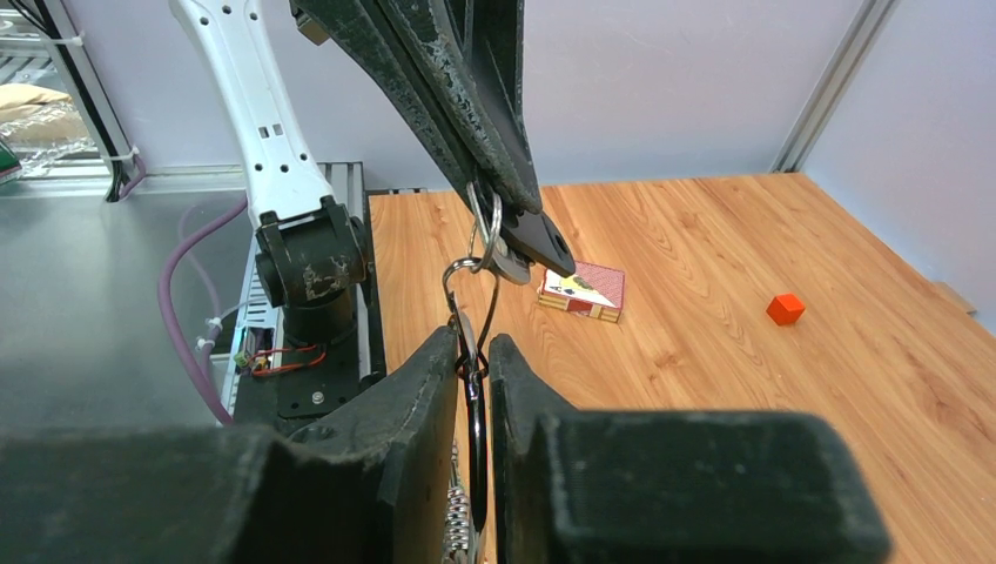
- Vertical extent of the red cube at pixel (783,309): 2.5 cm.
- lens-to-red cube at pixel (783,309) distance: 56.5 cm.
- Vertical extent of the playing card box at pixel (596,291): 2.1 cm.
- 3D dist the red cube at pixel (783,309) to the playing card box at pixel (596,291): 21.6 cm.
